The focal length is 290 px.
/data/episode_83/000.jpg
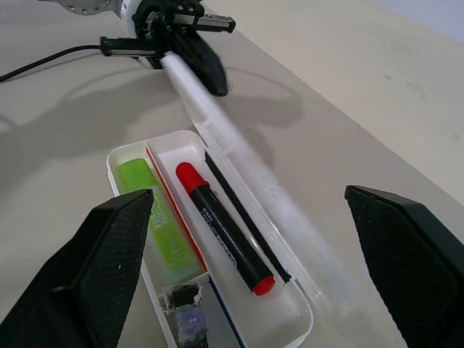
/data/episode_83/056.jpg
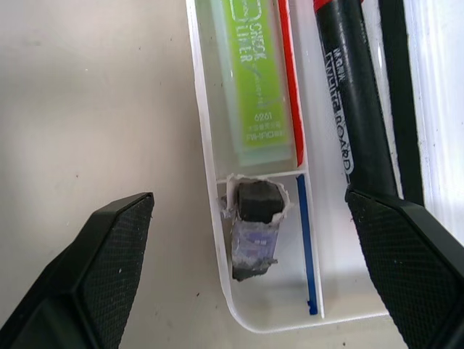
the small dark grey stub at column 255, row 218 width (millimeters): 17
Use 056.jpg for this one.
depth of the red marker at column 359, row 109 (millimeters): 114
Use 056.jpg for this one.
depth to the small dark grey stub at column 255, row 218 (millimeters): 102
